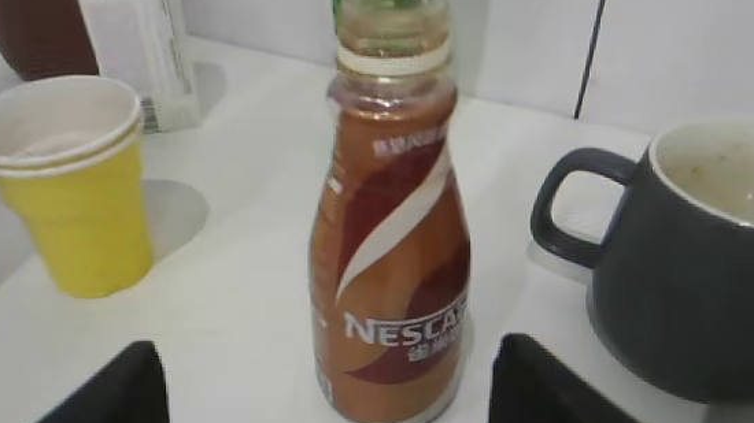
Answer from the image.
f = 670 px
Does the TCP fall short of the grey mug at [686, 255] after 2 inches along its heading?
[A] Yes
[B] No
[A] Yes
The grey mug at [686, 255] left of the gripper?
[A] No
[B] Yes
[A] No
